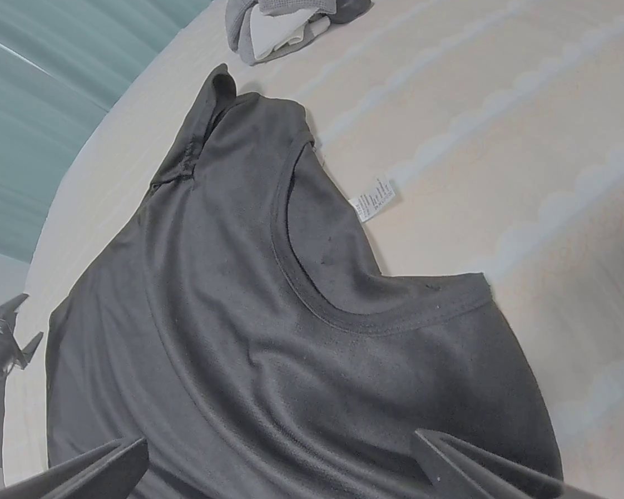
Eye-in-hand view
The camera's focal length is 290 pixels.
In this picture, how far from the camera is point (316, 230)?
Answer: Around 18.7cm.
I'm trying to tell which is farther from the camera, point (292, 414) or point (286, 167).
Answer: Point (286, 167).
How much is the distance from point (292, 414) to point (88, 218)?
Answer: Around 61.4cm.
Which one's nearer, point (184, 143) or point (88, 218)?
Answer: Point (184, 143).
